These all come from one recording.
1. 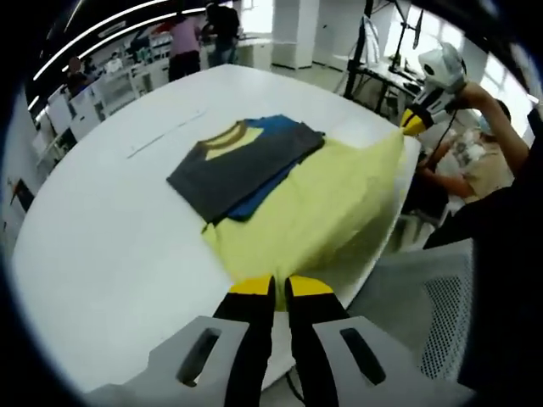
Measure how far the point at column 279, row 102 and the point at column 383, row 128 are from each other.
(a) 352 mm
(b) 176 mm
(a) 352 mm
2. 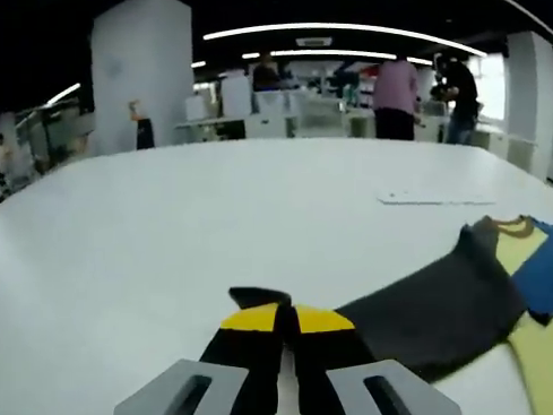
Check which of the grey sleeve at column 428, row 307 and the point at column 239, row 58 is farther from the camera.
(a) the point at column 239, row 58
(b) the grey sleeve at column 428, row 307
(a) the point at column 239, row 58
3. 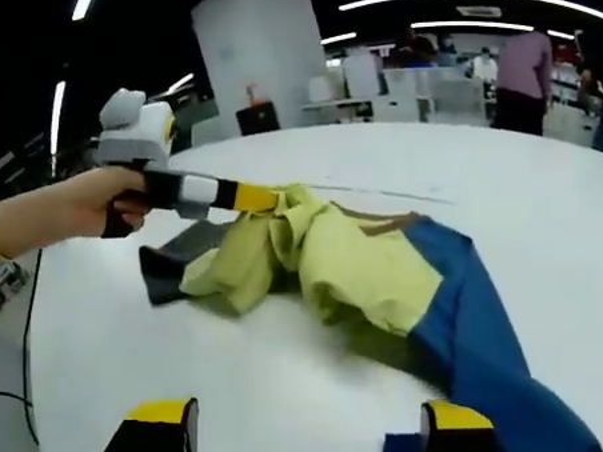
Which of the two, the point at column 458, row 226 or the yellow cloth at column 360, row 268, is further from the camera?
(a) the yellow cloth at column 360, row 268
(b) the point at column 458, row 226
(b) the point at column 458, row 226
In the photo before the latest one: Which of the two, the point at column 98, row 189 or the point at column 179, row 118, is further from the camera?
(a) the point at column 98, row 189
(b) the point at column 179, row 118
(b) the point at column 179, row 118
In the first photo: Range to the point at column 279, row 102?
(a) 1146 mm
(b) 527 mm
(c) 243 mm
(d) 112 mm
(b) 527 mm
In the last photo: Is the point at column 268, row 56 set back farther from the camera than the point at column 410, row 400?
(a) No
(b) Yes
(b) Yes
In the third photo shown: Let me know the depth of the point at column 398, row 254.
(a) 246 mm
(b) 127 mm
(a) 246 mm
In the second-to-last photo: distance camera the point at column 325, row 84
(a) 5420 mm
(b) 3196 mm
(a) 5420 mm
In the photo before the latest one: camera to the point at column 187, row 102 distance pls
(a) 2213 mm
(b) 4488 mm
(a) 2213 mm
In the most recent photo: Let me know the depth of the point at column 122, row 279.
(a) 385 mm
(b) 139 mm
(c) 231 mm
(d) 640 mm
(a) 385 mm
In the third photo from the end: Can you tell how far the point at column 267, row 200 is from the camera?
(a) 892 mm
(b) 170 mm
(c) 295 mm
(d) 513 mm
(c) 295 mm
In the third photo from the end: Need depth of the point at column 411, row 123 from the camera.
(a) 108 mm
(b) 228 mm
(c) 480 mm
(b) 228 mm
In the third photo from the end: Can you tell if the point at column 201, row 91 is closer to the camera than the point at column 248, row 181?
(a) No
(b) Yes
(a) No
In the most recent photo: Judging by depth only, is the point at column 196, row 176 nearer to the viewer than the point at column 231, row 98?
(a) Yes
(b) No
(a) Yes
